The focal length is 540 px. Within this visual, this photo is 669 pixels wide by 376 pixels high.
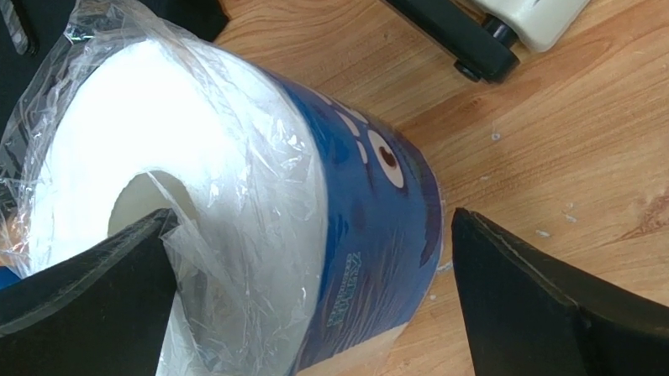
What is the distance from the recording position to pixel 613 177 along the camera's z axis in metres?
0.19

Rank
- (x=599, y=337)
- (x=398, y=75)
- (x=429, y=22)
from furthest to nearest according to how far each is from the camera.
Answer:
(x=398, y=75)
(x=429, y=22)
(x=599, y=337)

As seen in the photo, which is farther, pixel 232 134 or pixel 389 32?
pixel 389 32

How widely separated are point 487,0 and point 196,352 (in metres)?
0.15

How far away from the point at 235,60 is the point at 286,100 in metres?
0.02

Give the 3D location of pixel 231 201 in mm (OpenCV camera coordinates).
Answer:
(-24, 3, 128)

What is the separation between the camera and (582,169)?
19.5 centimetres

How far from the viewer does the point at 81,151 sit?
0.15m

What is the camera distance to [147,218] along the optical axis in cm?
13.8

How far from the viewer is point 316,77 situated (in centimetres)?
24.6

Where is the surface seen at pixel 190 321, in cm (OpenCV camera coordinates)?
(-3.5, 3.2, 13.2)

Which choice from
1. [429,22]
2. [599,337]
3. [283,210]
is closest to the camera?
[599,337]

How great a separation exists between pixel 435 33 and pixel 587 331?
0.13 metres

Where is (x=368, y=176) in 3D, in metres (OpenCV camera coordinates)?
(0.009, -0.003, 0.148)

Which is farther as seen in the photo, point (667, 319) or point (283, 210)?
point (283, 210)

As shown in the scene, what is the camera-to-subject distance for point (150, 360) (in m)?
0.12

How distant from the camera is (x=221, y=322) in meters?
0.13

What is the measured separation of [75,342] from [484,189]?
0.521 feet

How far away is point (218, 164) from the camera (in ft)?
0.43

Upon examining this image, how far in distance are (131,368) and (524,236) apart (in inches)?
5.69

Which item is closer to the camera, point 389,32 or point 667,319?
point 667,319

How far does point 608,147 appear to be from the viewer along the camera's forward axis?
0.629 feet

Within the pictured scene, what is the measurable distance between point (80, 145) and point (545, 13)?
15.5 centimetres
